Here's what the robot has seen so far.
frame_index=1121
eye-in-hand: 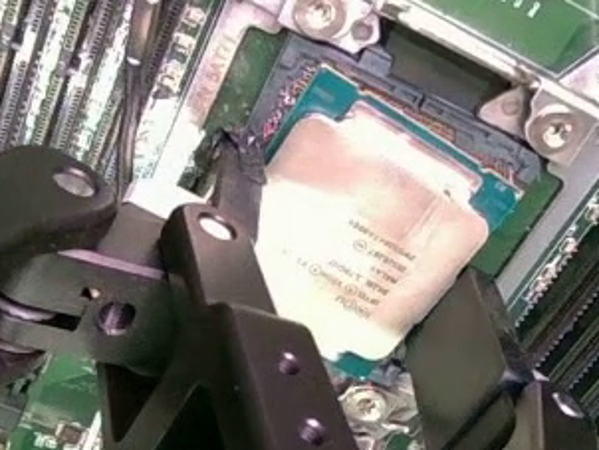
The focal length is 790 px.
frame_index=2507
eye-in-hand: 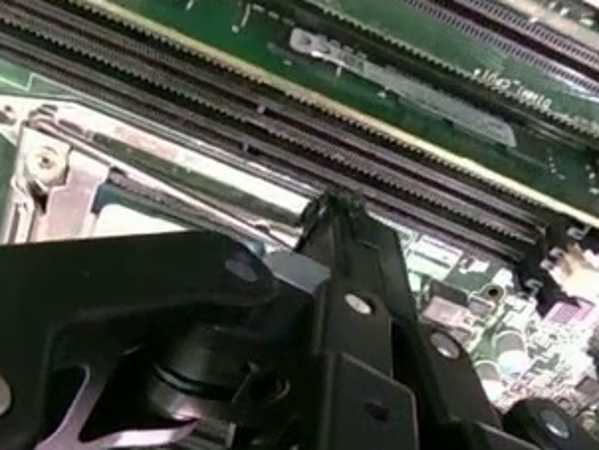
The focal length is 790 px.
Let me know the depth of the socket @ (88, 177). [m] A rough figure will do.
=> Around 0.19 m
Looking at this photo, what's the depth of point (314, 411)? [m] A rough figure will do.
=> Around 0.09 m
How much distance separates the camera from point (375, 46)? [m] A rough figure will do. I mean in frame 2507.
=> Around 0.16 m
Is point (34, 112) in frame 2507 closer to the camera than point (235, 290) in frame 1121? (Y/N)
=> N
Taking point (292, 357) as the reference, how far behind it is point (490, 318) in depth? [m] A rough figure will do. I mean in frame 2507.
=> Around 0.10 m
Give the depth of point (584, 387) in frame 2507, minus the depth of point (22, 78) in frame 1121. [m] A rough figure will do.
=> 0.08 m
